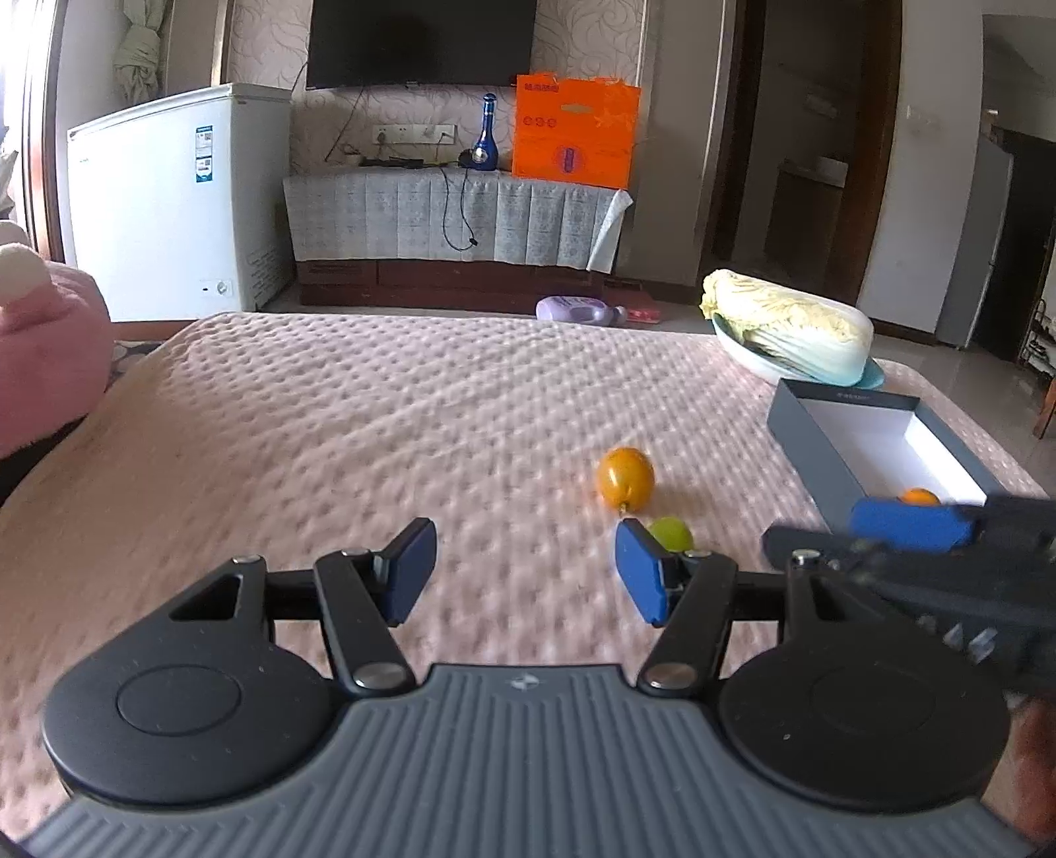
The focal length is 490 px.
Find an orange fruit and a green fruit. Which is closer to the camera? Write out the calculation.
Orange fruit: at (625, 478), depth ≈ 26.6 cm
Green fruit: at (676, 528), depth ≈ 23.4 cm
Comparison: 23.4 < 26.6
Closer: green fruit
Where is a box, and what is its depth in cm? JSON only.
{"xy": [852, 445], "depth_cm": 34.9}
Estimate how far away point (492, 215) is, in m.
1.594
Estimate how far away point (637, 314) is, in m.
1.843
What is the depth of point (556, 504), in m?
0.276
